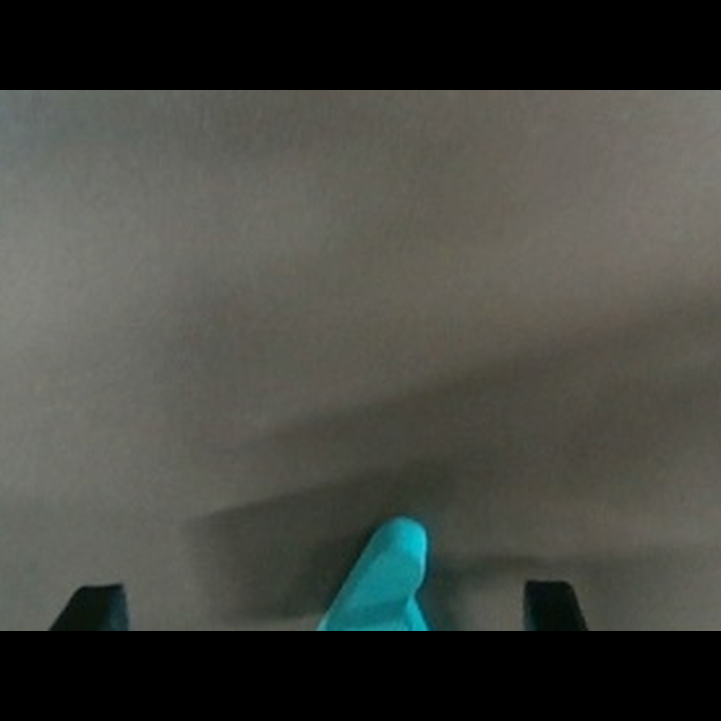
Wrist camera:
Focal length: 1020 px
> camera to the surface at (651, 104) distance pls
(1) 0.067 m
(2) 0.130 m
(2) 0.130 m
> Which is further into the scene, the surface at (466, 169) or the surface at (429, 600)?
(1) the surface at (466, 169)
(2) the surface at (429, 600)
(2) the surface at (429, 600)
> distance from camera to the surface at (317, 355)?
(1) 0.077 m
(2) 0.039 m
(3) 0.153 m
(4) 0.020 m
(3) 0.153 m
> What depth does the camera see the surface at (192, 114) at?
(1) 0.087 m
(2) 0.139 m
(2) 0.139 m
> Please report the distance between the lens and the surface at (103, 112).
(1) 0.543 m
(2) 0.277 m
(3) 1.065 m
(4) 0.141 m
(4) 0.141 m
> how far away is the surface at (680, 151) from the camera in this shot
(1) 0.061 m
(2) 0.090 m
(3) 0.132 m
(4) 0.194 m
(3) 0.132 m
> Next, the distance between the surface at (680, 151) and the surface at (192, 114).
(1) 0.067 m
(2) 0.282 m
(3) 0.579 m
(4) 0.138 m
(1) 0.067 m
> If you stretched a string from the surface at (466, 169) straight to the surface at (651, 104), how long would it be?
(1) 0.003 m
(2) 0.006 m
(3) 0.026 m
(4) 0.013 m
(3) 0.026 m
